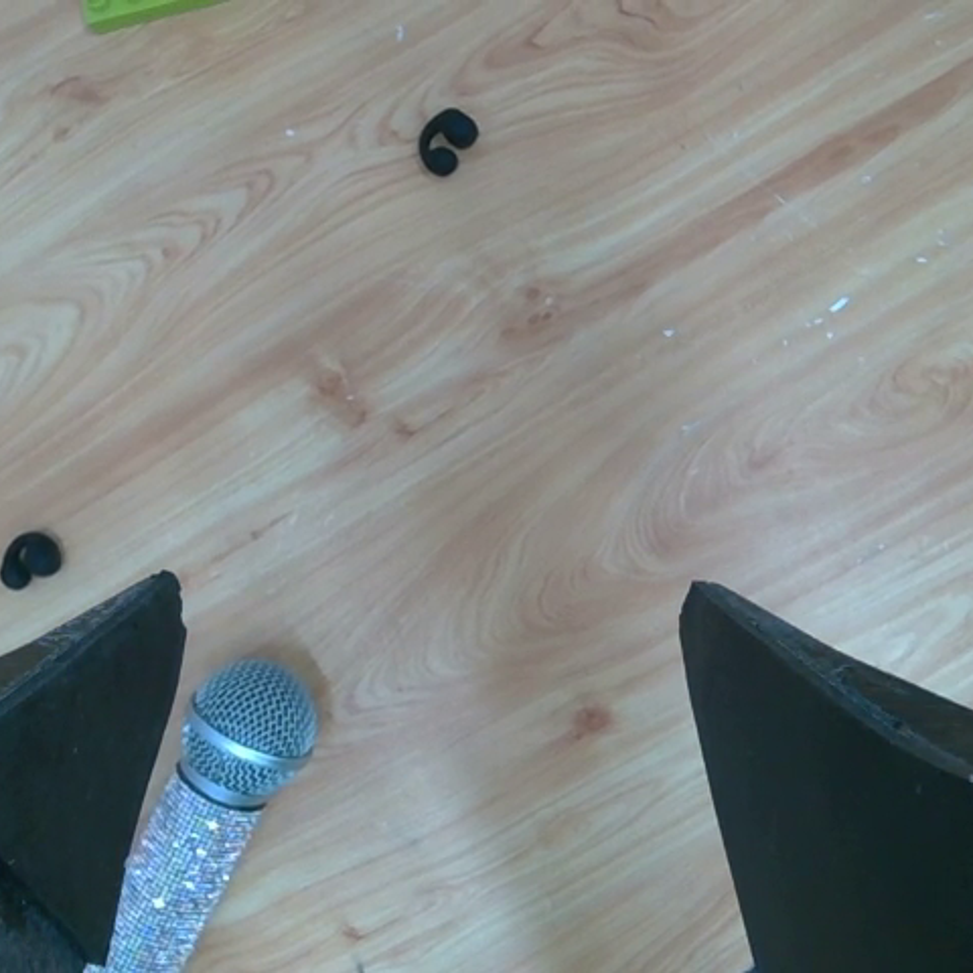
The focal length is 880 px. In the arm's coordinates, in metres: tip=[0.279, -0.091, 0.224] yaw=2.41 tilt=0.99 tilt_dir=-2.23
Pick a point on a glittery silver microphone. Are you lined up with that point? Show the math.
Glittery silver microphone: pixel (248, 740)
Going straight down, the gripper lands at: (485, 588)
Error right in the picture: about -0.083 m
Error up in the picture: about -0.056 m
Picture right, in the arm's axes = (cos(yaw), sin(yaw)) = (cos(2.41), sin(2.41)) = (-0.744, 0.668)
Picture up, in the arm's axes = (-sin(yaw), cos(yaw)) = (-0.668, -0.744)
Move = error right * picture right + error up * picture up = -0.083 * (-0.744, 0.668) + (-0.056) * (-0.668, -0.744) = (0.099, -0.014) m
Target = tip + move = (0.279, -0.091) + (0.099, -0.014) = (0.378, -0.105) m
Distance to move = sqrt(0.099^2 + (-0.014)^2) = 0.100 m
Lined up (within 0.02 m)? 0.100 >= 0.02, so no
